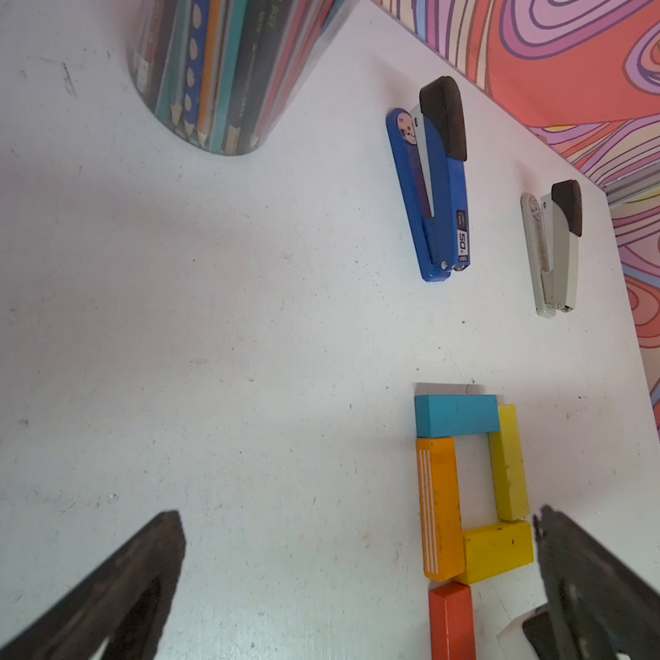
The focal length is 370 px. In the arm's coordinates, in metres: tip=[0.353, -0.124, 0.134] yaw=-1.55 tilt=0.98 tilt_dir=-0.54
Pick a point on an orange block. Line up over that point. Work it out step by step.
Orange block: pixel (439, 505)
Spot straight below the gripper: (210, 495)
Offset right in the picture: about 0.155 m
Offset up in the picture: about -0.014 m
Picture right, in the arm's axes = (cos(yaw), sin(yaw)) = (cos(-1.55), sin(-1.55)) = (0.021, -1.000)
Picture up, in the arm's axes = (-sin(yaw), cos(yaw)) = (1.000, 0.021)
Move = offset right * picture right + offset up * picture up = 0.155 * (0.021, -1.000) + (-0.014) * (1.000, 0.021) = (-0.011, -0.155) m
New position = tip + move = (0.353, -0.124) + (-0.011, -0.155) = (0.342, -0.279) m
Distance to move = sqrt((-0.011)^2 + (-0.155)^2) = 0.155 m
Already lined up (within 0.02 m)? 0.155 >= 0.02, so no
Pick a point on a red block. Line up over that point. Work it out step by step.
Red block: pixel (452, 623)
Spot straight below the gripper: (210, 495)
Offset right in the picture: about 0.168 m
Offset up in the picture: about -0.085 m
Picture right, in the arm's axes = (cos(yaw), sin(yaw)) = (cos(-1.55), sin(-1.55)) = (0.021, -1.000)
Picture up, in the arm's axes = (-sin(yaw), cos(yaw)) = (1.000, 0.021)
Move = offset right * picture right + offset up * picture up = 0.168 * (0.021, -1.000) + (-0.085) * (1.000, 0.021) = (-0.081, -0.170) m
New position = tip + move = (0.353, -0.124) + (-0.081, -0.170) = (0.272, -0.294) m
Distance to move = sqrt((-0.081)^2 + (-0.170)^2) = 0.188 m
Already lined up (within 0.02 m)? 0.188 >= 0.02, so no
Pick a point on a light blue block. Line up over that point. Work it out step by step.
Light blue block: pixel (456, 414)
Spot straight below the gripper: (210, 495)
Offset right in the picture: about 0.173 m
Offset up in the picture: about 0.044 m
Picture right, in the arm's axes = (cos(yaw), sin(yaw)) = (cos(-1.55), sin(-1.55)) = (0.021, -1.000)
Picture up, in the arm's axes = (-sin(yaw), cos(yaw)) = (1.000, 0.021)
Move = offset right * picture right + offset up * picture up = 0.173 * (0.021, -1.000) + 0.044 * (1.000, 0.021) = (0.048, -0.172) m
New position = tip + move = (0.353, -0.124) + (0.048, -0.172) = (0.401, -0.296) m
Distance to move = sqrt(0.048^2 + (-0.172)^2) = 0.179 m
Already lined up (within 0.02 m)? 0.179 >= 0.02, so no
